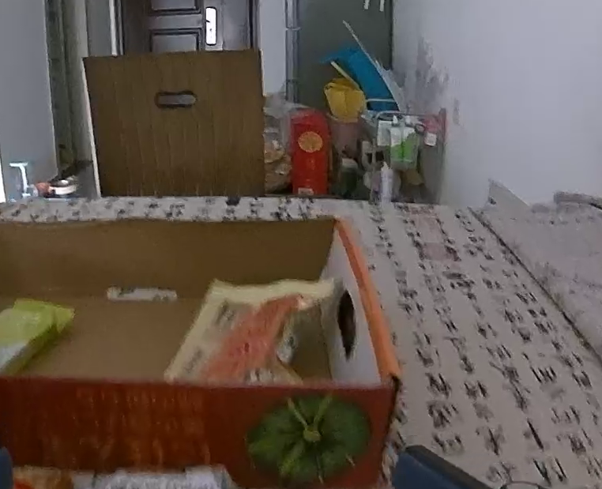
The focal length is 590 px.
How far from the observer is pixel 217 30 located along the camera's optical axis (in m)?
4.659

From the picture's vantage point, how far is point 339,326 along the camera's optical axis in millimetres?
394

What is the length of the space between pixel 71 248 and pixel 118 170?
0.817 metres

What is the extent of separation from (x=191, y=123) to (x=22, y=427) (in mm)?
1076

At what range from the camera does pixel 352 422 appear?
261 millimetres

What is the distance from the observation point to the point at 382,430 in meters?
0.265

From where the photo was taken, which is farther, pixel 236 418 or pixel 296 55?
pixel 296 55

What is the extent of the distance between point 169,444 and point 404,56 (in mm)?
2741

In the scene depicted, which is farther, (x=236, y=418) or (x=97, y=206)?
(x=97, y=206)

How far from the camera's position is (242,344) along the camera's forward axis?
1.118 ft

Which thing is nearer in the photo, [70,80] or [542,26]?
[542,26]

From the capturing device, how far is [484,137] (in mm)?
1688

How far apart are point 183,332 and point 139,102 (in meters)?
0.919

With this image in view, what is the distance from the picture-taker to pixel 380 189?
2.196 meters

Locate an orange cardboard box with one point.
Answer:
(126, 413)

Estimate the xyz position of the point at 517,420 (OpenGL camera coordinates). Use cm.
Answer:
(14.1, -10.6, -34.4)

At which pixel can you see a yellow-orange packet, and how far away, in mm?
(252,330), 353 mm

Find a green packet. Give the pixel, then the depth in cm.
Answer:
(27,334), 37.0 cm

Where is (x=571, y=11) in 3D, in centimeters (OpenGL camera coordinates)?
(58.3, 49.7, -108.2)

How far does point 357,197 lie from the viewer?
2298 mm
